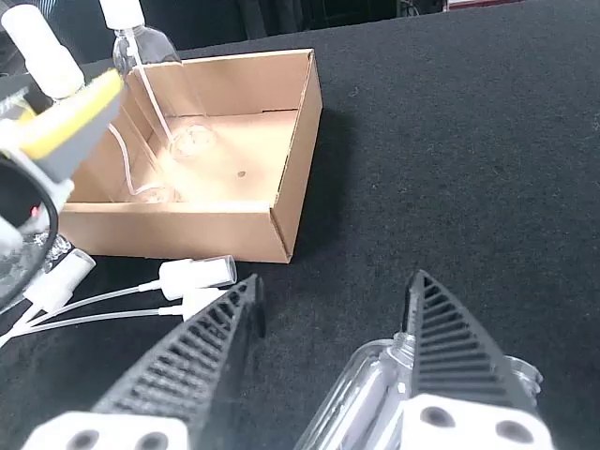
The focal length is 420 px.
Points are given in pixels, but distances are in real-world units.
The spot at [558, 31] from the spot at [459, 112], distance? 14.4 centimeters
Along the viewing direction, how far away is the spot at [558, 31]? 39.1 centimeters
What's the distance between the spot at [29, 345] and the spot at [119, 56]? 20.7 centimeters
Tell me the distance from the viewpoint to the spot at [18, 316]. 30.8 centimeters
